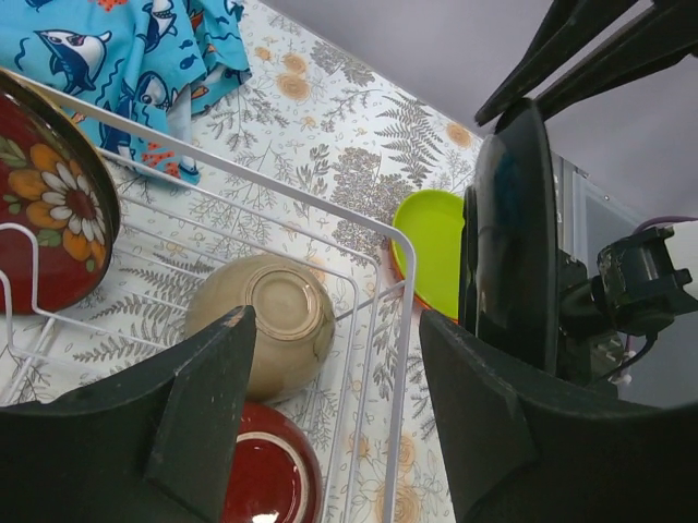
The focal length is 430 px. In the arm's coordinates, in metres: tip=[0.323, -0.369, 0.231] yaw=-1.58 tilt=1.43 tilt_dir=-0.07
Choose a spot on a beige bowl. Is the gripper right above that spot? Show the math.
Beige bowl: at (291, 304)
Where the gripper would land: (228, 423)
Gap right in the picture: about 0.018 m
Gap up in the picture: about 0.064 m
Picture right, in the arm's axes = (cos(yaw), sin(yaw)) = (cos(-1.58), sin(-1.58)) = (-0.009, -1.000)
Picture up, in the arm's axes = (-sin(yaw), cos(yaw)) = (1.000, -0.009)
Move = gap right * picture right + gap up * picture up = 0.018 * (-0.009, -1.000) + 0.064 * (1.000, -0.009) = (0.064, -0.019) m
Goal = tip + move = (0.323, -0.369) + (0.064, -0.019) = (0.387, -0.388) m
Length of the move = sqrt(0.064^2 + (-0.019)^2) = 0.067 m
Lined up (within 0.02 m)? 0.067 >= 0.02, so no
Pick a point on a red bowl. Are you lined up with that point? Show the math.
Red bowl: at (275, 484)
Where the gripper would land: (228, 423)
Gap right in the picture: about 0.016 m
Gap up in the picture: about -0.045 m
Picture right, in the arm's axes = (cos(yaw), sin(yaw)) = (cos(-1.58), sin(-1.58)) = (-0.009, -1.000)
Picture up, in the arm's axes = (-sin(yaw), cos(yaw)) = (1.000, -0.009)
Move = gap right * picture right + gap up * picture up = 0.016 * (-0.009, -1.000) + (-0.045) * (1.000, -0.009) = (-0.045, -0.016) m
Goal = tip + move = (0.323, -0.369) + (-0.045, -0.016) = (0.278, -0.385) m
Length of the move = sqrt((-0.045)^2 + (-0.016)^2) = 0.048 m
Lined up (within 0.02 m)? 0.048 >= 0.02, so no
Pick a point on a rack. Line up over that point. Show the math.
Rack: at (45, 364)
Where the gripper would land: (228, 423)
Gap right in the picture: about -0.126 m
Gap up in the picture: about 0.026 m
Picture right, in the arm's axes = (cos(yaw), sin(yaw)) = (cos(-1.58), sin(-1.58)) = (-0.009, -1.000)
Picture up, in the arm's axes = (-sin(yaw), cos(yaw)) = (1.000, -0.009)
Move = gap right * picture right + gap up * picture up = -0.126 * (-0.009, -1.000) + 0.026 * (1.000, -0.009) = (0.027, 0.126) m
Goal = tip + move = (0.323, -0.369) + (0.027, 0.126) = (0.350, -0.243) m
Length of the move = sqrt(0.027^2 + 0.126^2) = 0.129 m
Already lined up (within 0.02 m)? 0.129 >= 0.02, so no
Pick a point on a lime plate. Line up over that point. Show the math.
Lime plate: at (430, 215)
Where the gripper would land: (228, 423)
Gap right in the picture: about 0.185 m
Gap up in the picture: about 0.232 m
Picture right, in the arm's axes = (cos(yaw), sin(yaw)) = (cos(-1.58), sin(-1.58)) = (-0.009, -1.000)
Picture up, in the arm's axes = (-sin(yaw), cos(yaw)) = (1.000, -0.009)
Move = gap right * picture right + gap up * picture up = 0.185 * (-0.009, -1.000) + 0.232 * (1.000, -0.009) = (0.230, -0.187) m
Goal = tip + move = (0.323, -0.369) + (0.230, -0.187) = (0.553, -0.556) m
Length of the move = sqrt(0.230^2 + (-0.187)^2) = 0.296 m
Already lined up (within 0.02 m)? 0.296 >= 0.02, so no
